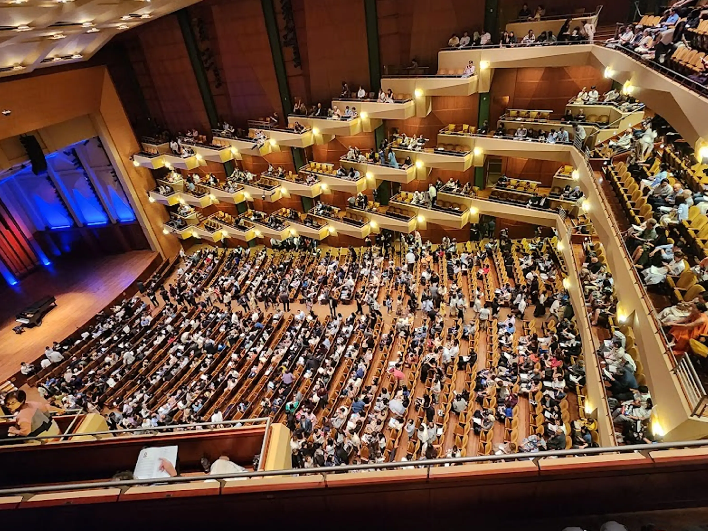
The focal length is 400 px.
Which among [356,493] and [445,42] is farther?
[445,42]

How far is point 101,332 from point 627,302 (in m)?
13.9

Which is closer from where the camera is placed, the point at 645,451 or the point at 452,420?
the point at 645,451

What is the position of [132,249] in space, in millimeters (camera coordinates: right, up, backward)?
(-9807, 708, -17523)

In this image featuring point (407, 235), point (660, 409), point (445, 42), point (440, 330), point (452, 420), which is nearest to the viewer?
point (660, 409)

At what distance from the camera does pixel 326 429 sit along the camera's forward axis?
7548mm

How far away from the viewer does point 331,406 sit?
27.9 ft

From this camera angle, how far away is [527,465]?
7.78ft

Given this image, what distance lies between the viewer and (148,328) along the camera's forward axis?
40.9 feet

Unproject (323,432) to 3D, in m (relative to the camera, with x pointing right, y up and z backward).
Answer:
(-0.57, -3.14, -7.53)

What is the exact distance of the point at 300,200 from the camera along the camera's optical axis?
1621cm

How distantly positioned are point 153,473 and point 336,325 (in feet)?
24.7

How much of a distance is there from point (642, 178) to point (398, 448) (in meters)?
7.17

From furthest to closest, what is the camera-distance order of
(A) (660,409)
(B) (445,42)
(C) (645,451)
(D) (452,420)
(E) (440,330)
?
1. (B) (445,42)
2. (E) (440,330)
3. (D) (452,420)
4. (A) (660,409)
5. (C) (645,451)

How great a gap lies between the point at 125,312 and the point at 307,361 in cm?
775

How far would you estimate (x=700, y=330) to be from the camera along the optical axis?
4426mm

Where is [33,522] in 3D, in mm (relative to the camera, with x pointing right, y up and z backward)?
(-2220, -1777, -2785)

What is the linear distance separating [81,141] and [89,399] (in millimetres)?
10443

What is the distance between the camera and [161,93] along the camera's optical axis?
1589 centimetres

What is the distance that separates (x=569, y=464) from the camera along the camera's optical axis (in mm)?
2327

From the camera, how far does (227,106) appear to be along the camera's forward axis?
50.4ft

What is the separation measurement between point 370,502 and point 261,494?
2.27 feet
